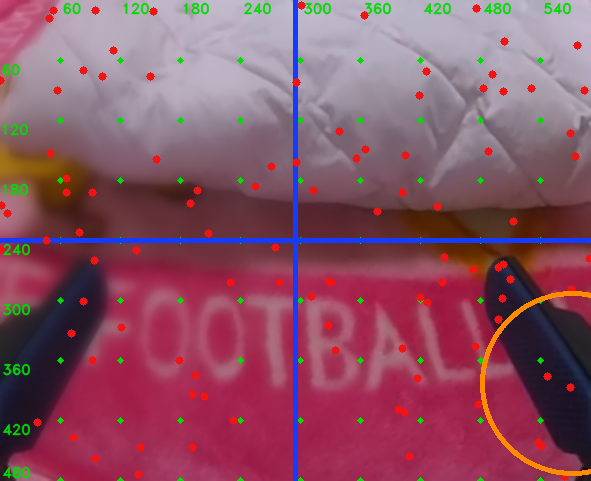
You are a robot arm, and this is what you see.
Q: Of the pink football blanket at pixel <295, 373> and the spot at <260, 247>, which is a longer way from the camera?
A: The spot at <260, 247>, by depth.
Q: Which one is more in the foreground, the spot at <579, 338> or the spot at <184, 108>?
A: The spot at <579, 338>, I think.
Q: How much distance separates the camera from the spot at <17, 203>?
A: It's roughly 26.9 centimeters from the lens.
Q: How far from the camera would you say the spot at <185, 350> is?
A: Roughly 22.7 centimeters from the viewpoint.
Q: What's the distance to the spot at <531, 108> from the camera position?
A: That's 24.4 centimeters.
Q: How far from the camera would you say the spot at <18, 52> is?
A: About 37.9 centimeters.
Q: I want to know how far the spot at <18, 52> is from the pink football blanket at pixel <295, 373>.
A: Estimated: 40.2 centimeters.
